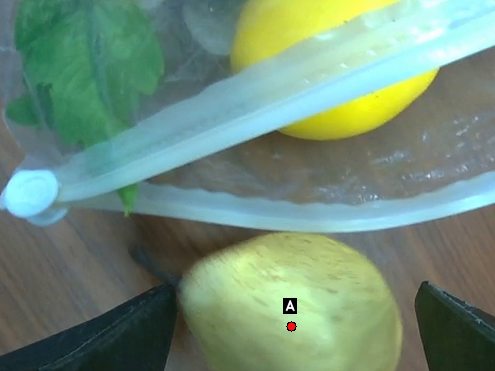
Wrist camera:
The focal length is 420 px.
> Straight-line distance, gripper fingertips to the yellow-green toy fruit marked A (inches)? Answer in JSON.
{"value_in": 0.7}
